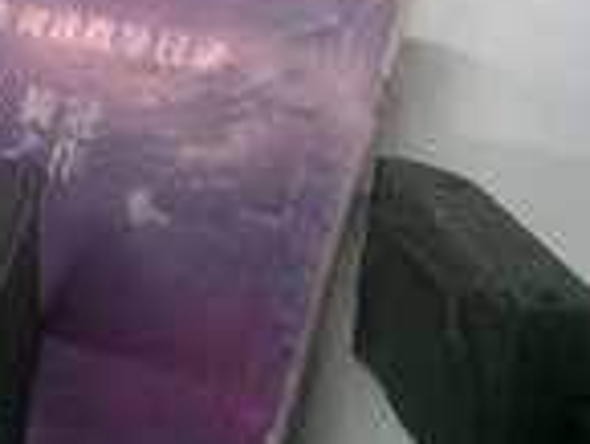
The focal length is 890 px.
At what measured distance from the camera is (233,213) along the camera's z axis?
93 mm

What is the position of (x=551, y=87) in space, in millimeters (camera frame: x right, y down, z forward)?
(30, -16, 113)

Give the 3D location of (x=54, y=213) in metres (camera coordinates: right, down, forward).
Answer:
(-0.027, -0.001, 0.097)

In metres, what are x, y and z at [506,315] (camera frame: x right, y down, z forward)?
(0.015, 0.007, 0.070)

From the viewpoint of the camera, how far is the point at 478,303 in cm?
7.3

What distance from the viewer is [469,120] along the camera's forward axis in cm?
11.5

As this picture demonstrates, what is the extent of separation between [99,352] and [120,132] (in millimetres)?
24

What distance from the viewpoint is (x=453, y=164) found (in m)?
0.114

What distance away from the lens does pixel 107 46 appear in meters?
0.100

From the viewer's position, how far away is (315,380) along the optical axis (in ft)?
0.375

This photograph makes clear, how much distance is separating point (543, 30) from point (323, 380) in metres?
0.051

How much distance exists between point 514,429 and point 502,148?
48 millimetres

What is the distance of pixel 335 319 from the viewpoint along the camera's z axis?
110 mm

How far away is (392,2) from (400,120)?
2.4cm

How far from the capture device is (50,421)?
0.309 ft

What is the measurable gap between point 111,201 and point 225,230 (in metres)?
0.013

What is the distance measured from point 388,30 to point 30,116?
0.042 m

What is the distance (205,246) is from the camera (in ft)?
0.307
